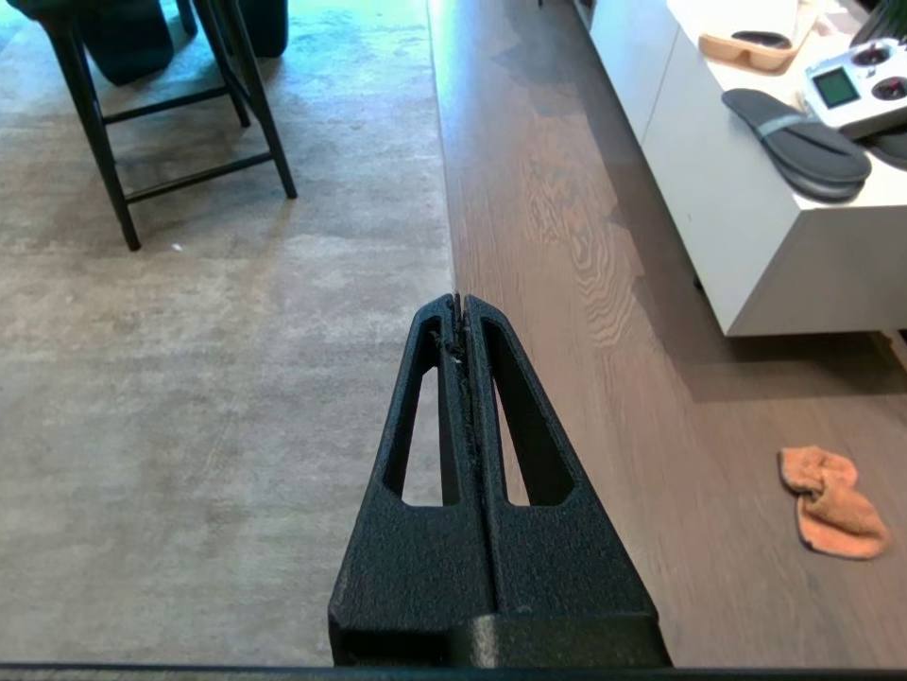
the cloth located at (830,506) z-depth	98.3 cm
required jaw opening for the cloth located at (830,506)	10.6 cm
